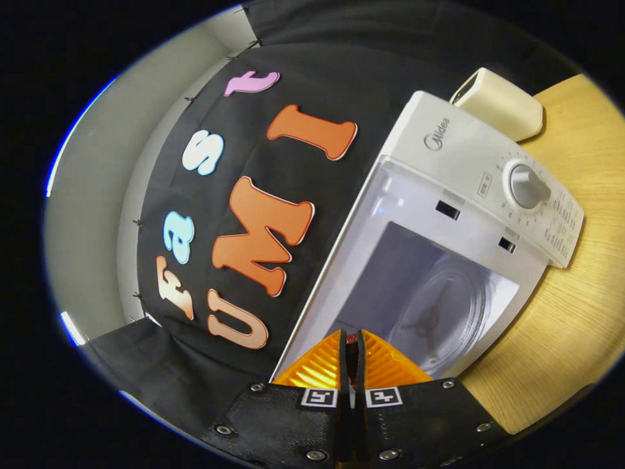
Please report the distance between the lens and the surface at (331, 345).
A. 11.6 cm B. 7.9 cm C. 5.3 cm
A.
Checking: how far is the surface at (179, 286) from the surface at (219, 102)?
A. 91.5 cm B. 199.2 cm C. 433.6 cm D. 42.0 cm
A.
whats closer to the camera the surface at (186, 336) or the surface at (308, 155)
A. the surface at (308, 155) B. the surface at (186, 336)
A.
